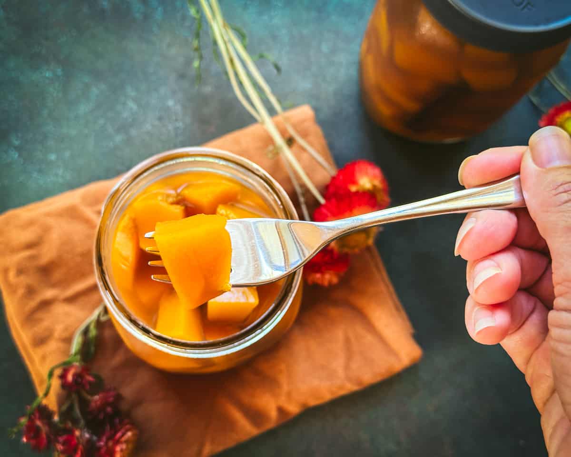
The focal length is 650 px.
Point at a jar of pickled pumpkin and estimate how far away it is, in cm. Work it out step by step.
Position in the image: (160, 302)
Edges: (175, 149), (204, 372)
Size in the image = sqrt((204 - 175)**2 + (372 - 149)**2) = 225 px
True size ~ 9.1 cm
Depth = focal length * true size / size in the image = 650 * 9.1 / 225 = 26.3 cm
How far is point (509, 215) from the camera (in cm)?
27.7
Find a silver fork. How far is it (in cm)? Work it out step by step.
Position in the image: (308, 237)
Edges: (153, 274), (519, 189)
Size in the image = sqrt((519 - 153)**2 + (274 - 189)**2) = 376 px
True size ~ 14.6 cm
Depth = focal length * true size / size in the image = 650 * 14.6 / 376 = 25.2 cm
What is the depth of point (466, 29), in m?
0.268
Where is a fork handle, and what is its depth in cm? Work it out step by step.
Position in the image: (440, 205)
Edges: (323, 224), (520, 190)
Size in the image = sqrt((520 - 323)**2 + (224 - 190)**2) = 200 px
True size ~ 7.8 cm
Depth = focal length * true size / size in the image = 650 * 7.8 / 200 = 25.4 cm
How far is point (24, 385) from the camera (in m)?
0.343
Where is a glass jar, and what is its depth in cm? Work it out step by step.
Position in the image: (166, 344)
Edges: (180, 149), (205, 372)
Size in the image = sqrt((205 - 180)**2 + (372 - 149)**2) = 224 px
True size ~ 9.2 cm
Depth = focal length * true size / size in the image = 650 * 9.2 / 224 = 26.7 cm
